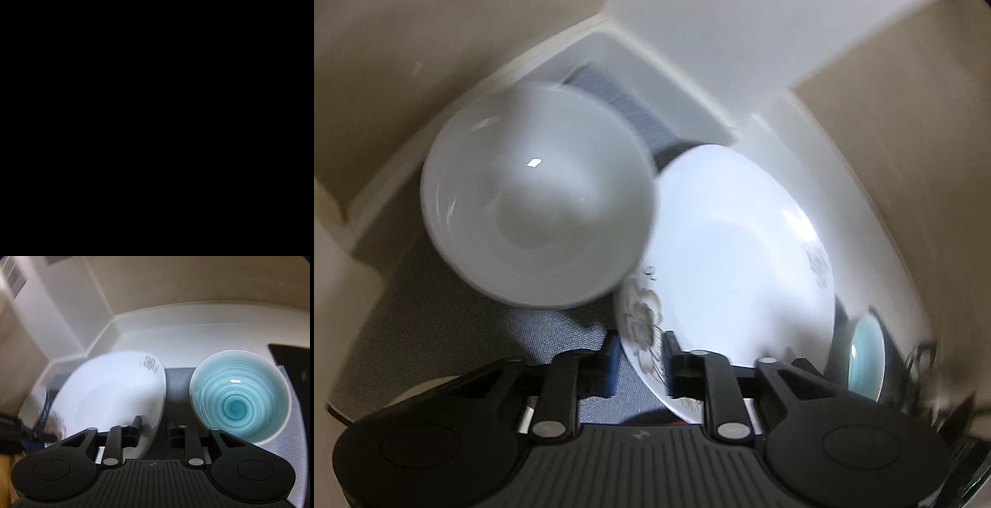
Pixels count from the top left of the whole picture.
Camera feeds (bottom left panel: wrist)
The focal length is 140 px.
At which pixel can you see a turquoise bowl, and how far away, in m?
(240, 399), 0.154 m

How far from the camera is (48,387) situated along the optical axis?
0.303m

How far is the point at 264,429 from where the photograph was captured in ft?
0.384

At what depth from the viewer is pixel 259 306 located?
0.213m

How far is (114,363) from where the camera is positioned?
246 millimetres

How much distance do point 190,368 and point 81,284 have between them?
0.954ft

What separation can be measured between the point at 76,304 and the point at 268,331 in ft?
1.366

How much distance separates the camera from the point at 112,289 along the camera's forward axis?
278 mm

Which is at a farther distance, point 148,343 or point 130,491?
point 148,343

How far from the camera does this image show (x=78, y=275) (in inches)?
8.21

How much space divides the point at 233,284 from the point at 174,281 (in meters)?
0.128

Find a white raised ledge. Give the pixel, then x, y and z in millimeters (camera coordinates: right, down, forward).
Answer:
(194, 334), at (87, -108, 277)

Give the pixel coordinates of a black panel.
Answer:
(291, 357)

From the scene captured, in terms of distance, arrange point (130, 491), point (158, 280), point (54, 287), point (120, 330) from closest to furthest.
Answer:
1. point (130, 491)
2. point (54, 287)
3. point (158, 280)
4. point (120, 330)

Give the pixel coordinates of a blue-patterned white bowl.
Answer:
(37, 407)

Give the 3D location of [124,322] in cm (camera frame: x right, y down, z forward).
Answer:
(-7.2, -16.2, 34.2)

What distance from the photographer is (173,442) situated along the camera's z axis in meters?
0.090

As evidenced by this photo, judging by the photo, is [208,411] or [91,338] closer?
[208,411]

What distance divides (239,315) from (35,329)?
0.464 meters

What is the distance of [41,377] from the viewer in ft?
0.960

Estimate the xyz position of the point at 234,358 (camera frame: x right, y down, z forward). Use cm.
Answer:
(10.0, -3.2, 15.1)
